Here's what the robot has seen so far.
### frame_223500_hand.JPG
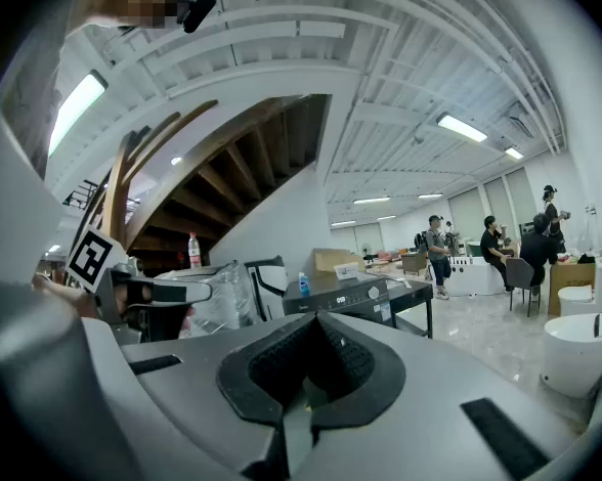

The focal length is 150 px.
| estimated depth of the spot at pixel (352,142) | 2.08 meters |
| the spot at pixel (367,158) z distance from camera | 2.53 meters |
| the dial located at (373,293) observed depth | 0.77 meters |
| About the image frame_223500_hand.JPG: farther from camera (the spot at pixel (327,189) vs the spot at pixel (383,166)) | the spot at pixel (327,189) |
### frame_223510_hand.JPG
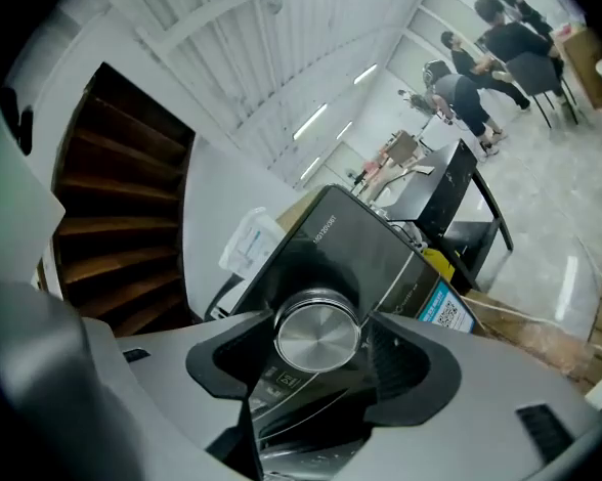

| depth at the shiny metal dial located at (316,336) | 0.09 meters |
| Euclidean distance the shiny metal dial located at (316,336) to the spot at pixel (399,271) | 0.08 meters |
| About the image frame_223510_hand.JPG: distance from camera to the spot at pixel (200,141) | 1.48 meters |
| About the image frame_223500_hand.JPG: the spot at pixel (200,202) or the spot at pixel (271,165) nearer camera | the spot at pixel (200,202) |
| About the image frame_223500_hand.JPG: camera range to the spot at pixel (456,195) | 3.50 meters |
